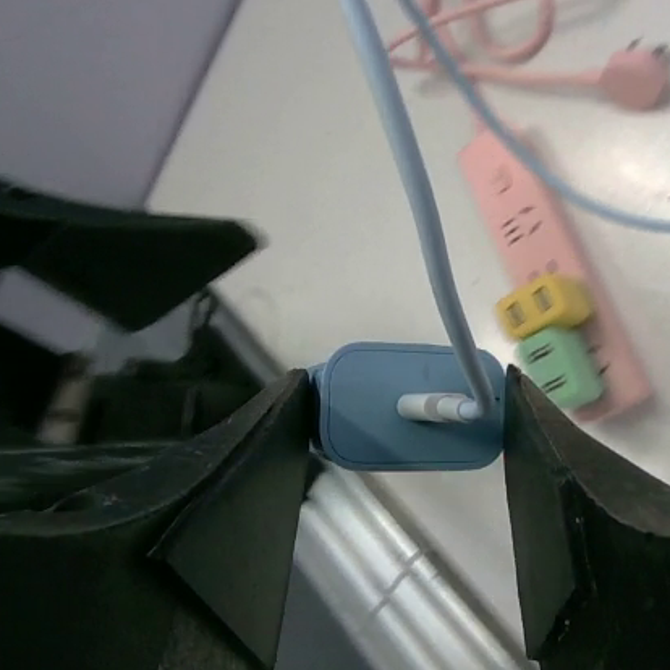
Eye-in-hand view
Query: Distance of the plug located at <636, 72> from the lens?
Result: The plug located at <636, 72> sits 36.8 cm from the camera.
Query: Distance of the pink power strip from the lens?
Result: The pink power strip sits 39.9 cm from the camera.
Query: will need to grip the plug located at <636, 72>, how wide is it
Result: The estimated width of the plug located at <636, 72> is 3.9 cm.
